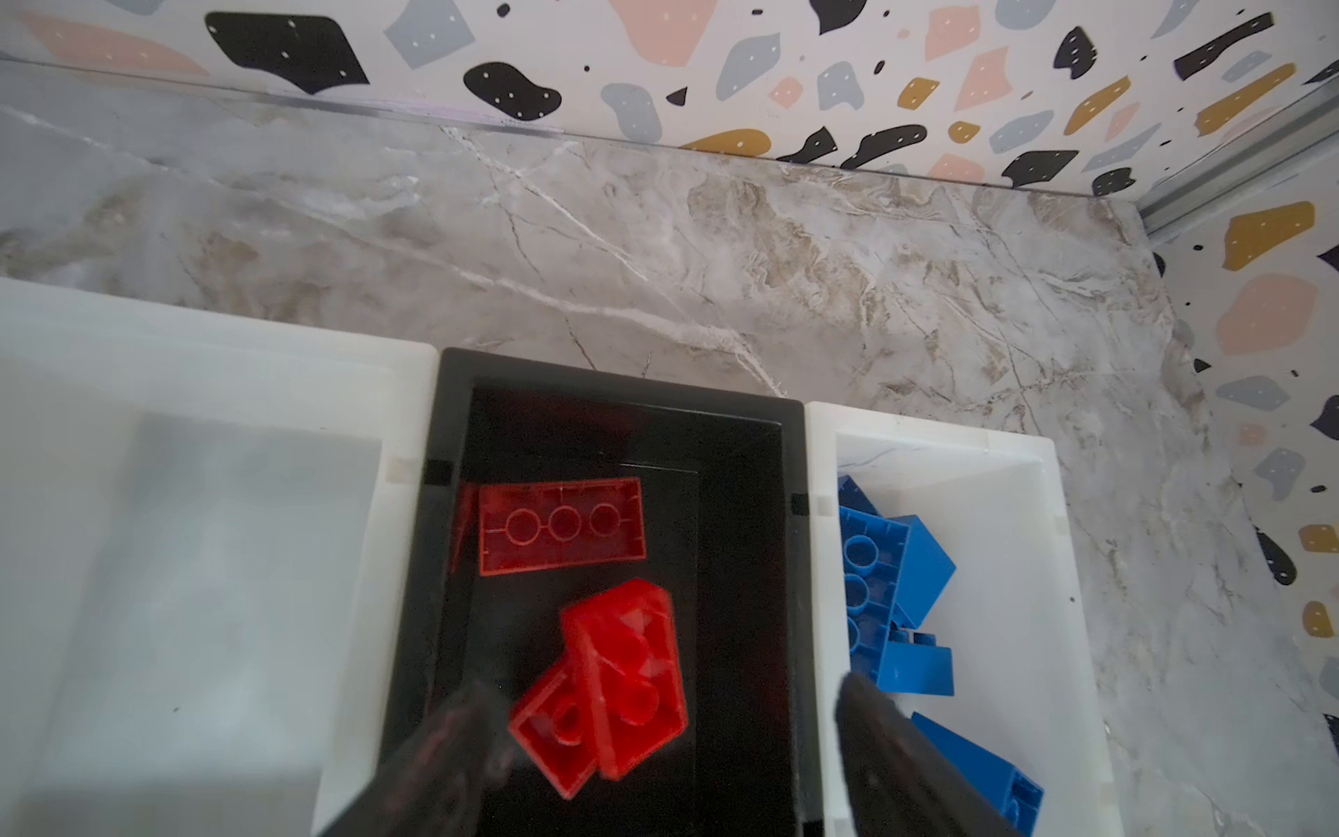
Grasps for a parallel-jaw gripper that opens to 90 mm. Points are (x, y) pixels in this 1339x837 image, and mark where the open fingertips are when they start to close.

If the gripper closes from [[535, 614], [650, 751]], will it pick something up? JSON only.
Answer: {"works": false, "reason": "blocked"}

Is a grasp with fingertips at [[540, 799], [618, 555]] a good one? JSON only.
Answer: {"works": true}

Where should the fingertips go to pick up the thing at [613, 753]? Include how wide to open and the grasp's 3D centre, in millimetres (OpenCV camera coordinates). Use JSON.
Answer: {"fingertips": [[561, 564], [635, 780]], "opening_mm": 82, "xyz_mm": [-25, 84, 187]}

